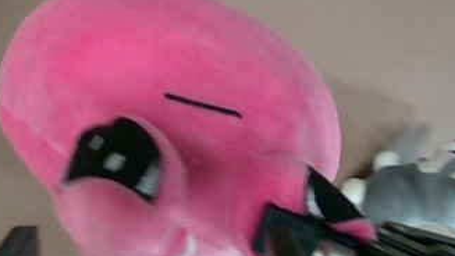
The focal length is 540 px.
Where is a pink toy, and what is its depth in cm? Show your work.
Location: (167, 117)
Opposite edges: (34, 172), (324, 82)
Apparent size = sqrt((324 - 34)^2 + (172 - 82)^2) = 304 px
Physical size: about 14.9 cm
Distance from the camera = focal length * physical size / apparent size = 540 * 14.9 / 304 = 26.5 cm
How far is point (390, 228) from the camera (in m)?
0.249
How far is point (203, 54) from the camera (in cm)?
24.4
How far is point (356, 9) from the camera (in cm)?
69.5
